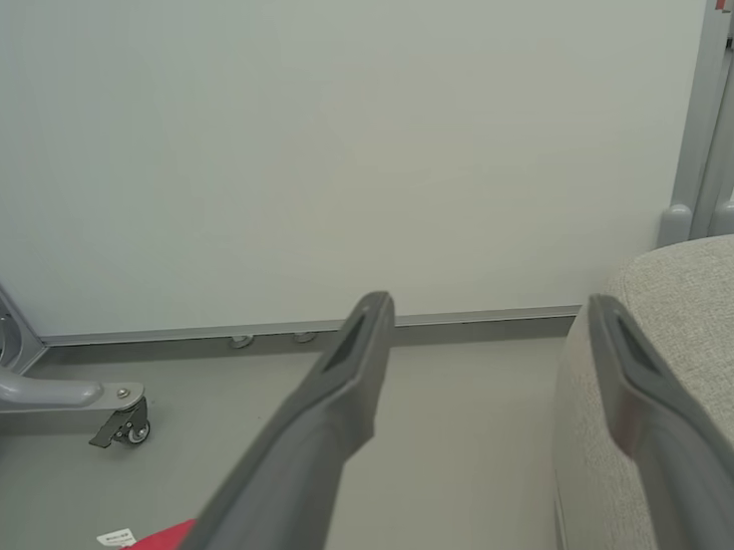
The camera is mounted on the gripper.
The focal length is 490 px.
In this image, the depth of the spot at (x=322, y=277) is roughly 28.5 inches.
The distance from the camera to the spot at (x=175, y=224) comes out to 28.0 inches.
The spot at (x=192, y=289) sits 30.4 inches from the camera.
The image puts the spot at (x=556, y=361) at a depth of 27.7 inches.
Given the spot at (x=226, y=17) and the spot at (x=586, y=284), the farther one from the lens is the spot at (x=586, y=284).
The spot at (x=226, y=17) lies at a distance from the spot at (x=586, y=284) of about 21.9 inches.
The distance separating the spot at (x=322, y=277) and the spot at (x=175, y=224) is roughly 8.0 inches.
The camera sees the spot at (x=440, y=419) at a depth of 26.3 inches.
